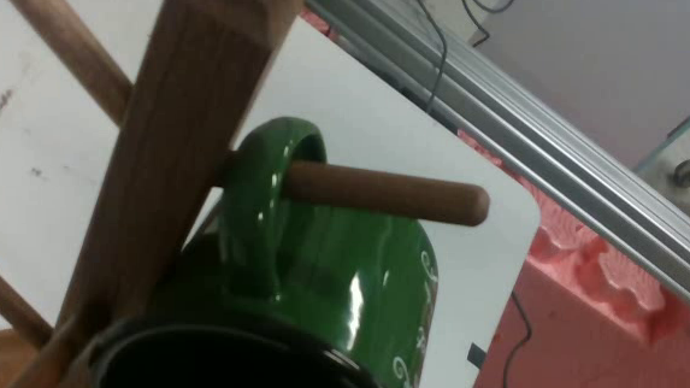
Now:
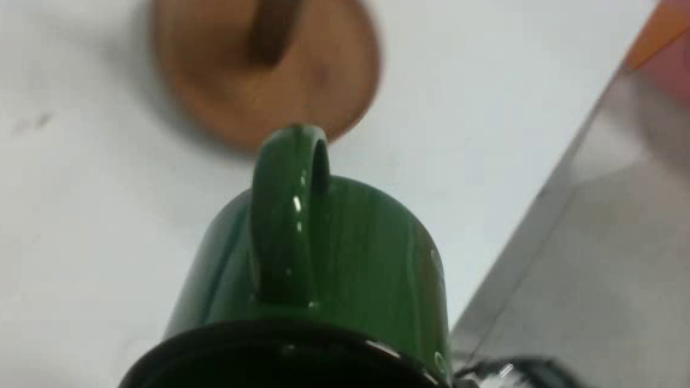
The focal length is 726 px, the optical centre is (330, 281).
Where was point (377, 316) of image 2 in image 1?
moved
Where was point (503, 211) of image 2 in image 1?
out of view
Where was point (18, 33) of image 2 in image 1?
out of view
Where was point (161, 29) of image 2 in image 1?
out of view
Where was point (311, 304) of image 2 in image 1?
moved
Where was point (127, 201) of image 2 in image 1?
out of view
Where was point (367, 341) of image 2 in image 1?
moved
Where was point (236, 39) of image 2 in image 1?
out of view
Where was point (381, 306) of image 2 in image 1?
moved
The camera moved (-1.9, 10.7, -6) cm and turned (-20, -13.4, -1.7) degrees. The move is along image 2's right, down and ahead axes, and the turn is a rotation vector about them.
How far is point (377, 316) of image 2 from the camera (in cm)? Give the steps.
Match in image 1: it moved, so can't triangulate
Estimated depth: about 14.5 cm
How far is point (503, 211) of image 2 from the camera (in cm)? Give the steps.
Match in image 1: out of view, so can't triangulate
Estimated depth: about 48.8 cm
